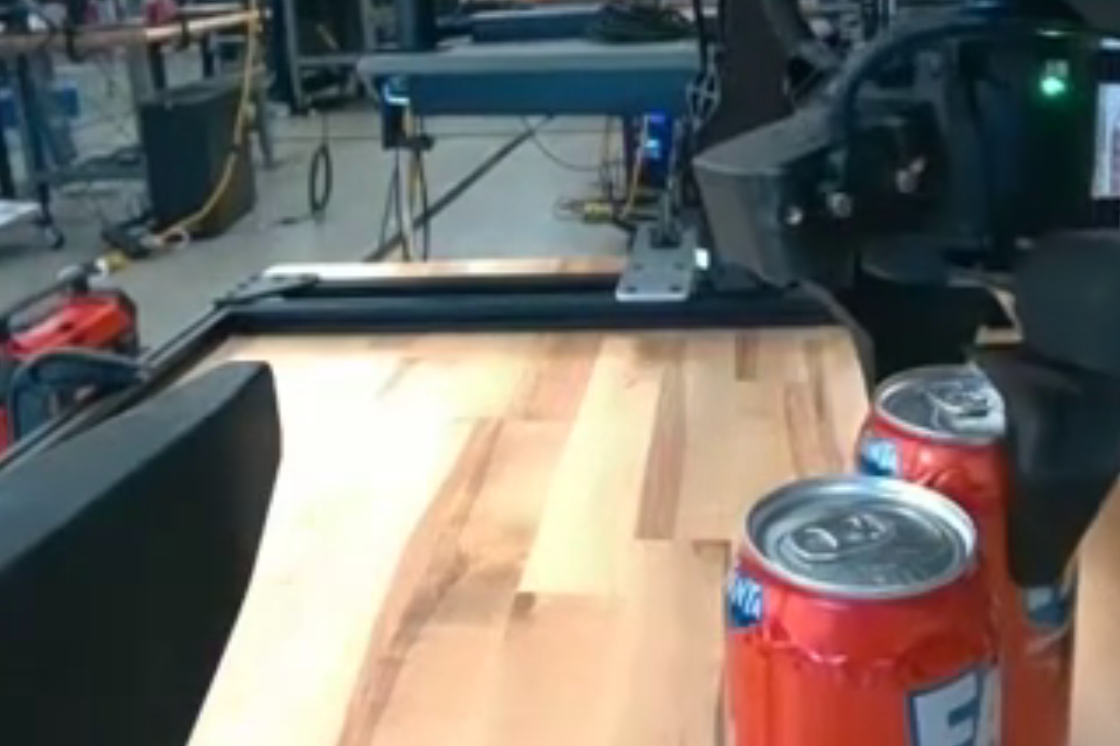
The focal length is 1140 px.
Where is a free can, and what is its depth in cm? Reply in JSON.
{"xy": [866, 649], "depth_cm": 24.1}
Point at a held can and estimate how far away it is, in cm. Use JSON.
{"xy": [946, 436], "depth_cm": 31.1}
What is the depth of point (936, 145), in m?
0.294
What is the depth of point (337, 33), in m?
5.267
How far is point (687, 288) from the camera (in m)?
0.792
